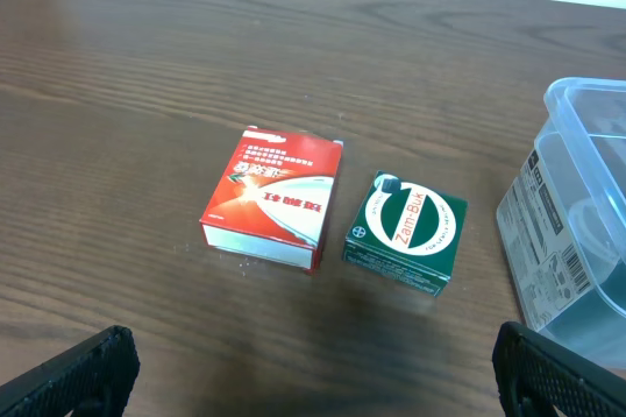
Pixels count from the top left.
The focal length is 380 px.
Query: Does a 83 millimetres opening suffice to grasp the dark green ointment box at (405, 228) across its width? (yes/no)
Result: yes
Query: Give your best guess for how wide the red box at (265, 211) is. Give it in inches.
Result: 2.7 inches
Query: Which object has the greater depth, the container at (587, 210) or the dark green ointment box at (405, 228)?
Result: the dark green ointment box
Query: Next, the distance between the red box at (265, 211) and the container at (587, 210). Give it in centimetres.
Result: 15.9 centimetres
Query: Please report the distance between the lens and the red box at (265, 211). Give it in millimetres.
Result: 226 millimetres
